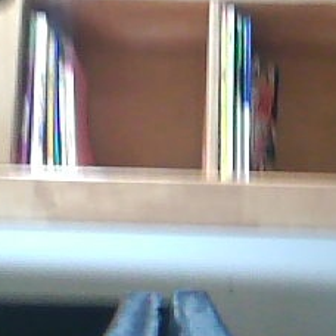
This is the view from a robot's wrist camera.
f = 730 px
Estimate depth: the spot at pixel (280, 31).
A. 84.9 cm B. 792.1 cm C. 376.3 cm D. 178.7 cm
A
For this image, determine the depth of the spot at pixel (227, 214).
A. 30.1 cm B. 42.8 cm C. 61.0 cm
C
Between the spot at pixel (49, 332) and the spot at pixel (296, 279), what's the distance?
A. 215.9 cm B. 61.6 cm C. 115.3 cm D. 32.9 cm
D
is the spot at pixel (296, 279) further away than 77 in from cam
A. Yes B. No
B
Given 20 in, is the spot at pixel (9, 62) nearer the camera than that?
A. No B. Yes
A
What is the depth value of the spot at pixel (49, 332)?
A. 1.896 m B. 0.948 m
B
